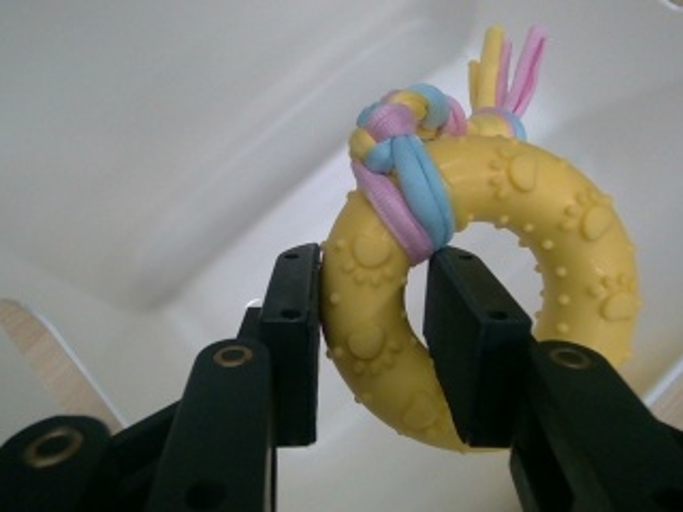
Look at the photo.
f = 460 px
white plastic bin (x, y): (90, 161)
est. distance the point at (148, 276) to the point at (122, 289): 1.4 cm
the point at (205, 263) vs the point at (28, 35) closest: the point at (28, 35)
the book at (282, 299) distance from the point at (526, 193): no book in this image
